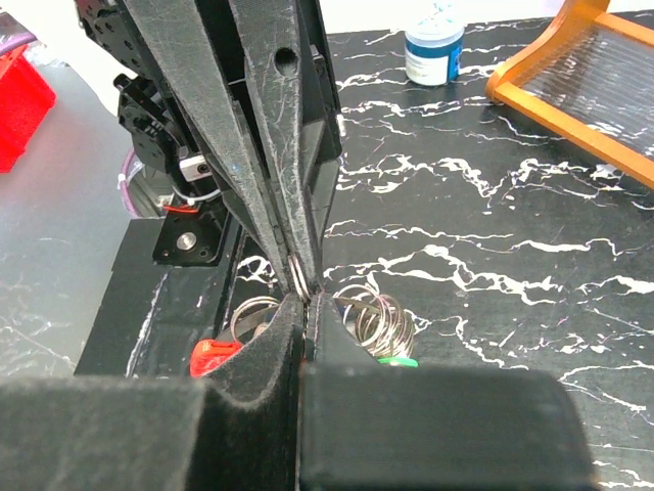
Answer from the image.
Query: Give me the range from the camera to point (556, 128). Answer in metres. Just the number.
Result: 0.430
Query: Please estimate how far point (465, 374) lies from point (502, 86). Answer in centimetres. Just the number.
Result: 49.8
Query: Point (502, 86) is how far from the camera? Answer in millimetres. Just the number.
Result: 465
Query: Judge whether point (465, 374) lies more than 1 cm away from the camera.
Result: Yes
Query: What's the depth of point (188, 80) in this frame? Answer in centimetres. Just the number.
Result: 14.6
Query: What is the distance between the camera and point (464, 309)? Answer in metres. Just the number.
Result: 0.365
